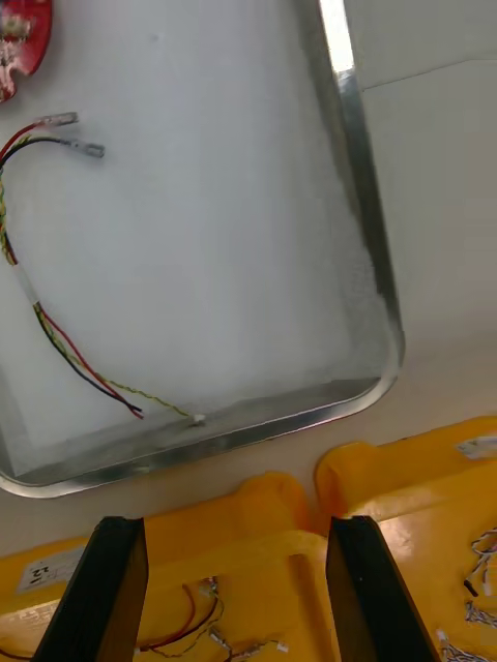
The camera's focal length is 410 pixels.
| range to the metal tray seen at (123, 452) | 24.5 cm. |
